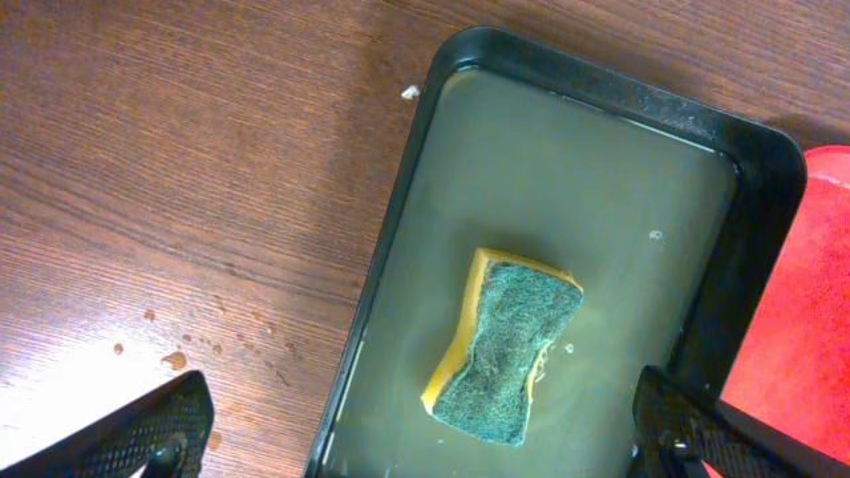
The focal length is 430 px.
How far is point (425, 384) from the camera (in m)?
0.245
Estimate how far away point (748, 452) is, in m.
0.063
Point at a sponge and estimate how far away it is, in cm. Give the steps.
Pixel: (523, 298)
Edges: (470, 433), (534, 262)
Apparent size = sqrt((534 - 470)**2 + (433 - 262)**2) = 183 px
Physical size ~ 9.4 cm
Depth = focal length * physical size / apparent size = 430 * 9.4 / 183 = 22.1 cm
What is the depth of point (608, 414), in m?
0.252
